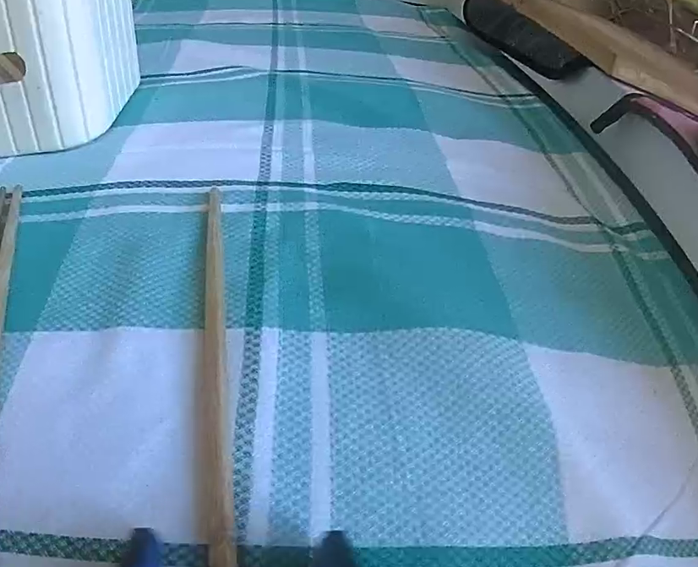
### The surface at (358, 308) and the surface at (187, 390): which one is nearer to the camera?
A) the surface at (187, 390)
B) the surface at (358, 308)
A

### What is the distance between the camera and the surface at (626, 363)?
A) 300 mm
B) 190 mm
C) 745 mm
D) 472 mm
B

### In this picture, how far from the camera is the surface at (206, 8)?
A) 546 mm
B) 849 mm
A

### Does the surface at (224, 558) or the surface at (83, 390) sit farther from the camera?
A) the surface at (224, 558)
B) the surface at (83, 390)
B

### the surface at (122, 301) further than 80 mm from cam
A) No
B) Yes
B

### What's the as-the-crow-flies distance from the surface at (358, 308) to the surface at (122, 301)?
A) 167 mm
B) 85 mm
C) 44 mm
B

